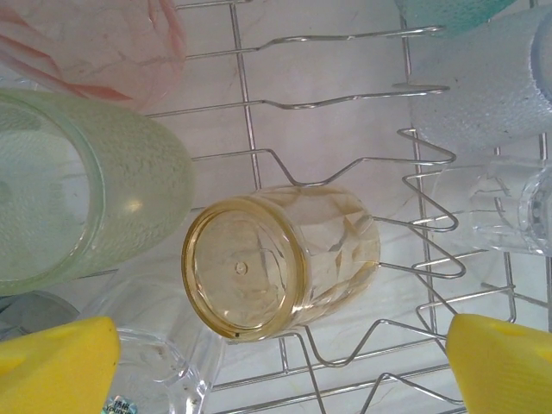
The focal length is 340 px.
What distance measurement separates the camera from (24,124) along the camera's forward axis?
0.093 metres

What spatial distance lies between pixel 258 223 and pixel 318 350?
0.554ft

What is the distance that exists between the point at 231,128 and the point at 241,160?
2.3cm

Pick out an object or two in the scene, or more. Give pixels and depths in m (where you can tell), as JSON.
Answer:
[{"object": "amber cup", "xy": [280, 259]}, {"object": "dish rack", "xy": [249, 128], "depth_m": 0.232}]

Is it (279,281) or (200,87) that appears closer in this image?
(279,281)

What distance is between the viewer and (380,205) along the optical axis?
0.826 ft

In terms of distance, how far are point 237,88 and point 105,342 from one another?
0.184 meters

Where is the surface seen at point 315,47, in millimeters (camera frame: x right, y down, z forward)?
(27, -111, 235)

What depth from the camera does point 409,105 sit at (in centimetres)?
24.7

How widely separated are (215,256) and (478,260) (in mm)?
229

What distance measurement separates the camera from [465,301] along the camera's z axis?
0.881 feet

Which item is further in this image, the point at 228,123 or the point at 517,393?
the point at 228,123

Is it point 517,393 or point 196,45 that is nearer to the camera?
point 517,393

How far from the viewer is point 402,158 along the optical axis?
0.823 ft

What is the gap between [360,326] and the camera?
0.847 ft

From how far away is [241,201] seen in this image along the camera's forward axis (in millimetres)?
128

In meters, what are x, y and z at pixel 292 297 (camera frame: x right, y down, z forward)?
(0.006, 0.033, 0.123)

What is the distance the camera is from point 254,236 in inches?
5.05
